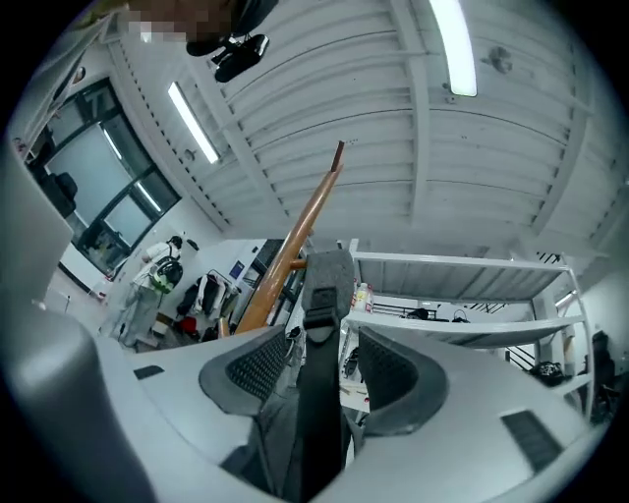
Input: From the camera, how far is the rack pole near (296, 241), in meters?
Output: The rack pole near (296, 241) sits about 0.258 m away.
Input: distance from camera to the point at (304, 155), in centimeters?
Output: Maybe 157.0 cm.
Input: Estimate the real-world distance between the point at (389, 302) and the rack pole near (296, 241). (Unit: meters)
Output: Around 5.881 m.
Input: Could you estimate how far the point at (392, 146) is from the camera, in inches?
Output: Estimated at 46.9 in.
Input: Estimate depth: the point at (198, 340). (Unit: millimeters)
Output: Estimated at 2419 mm.
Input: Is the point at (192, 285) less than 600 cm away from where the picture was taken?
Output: Yes
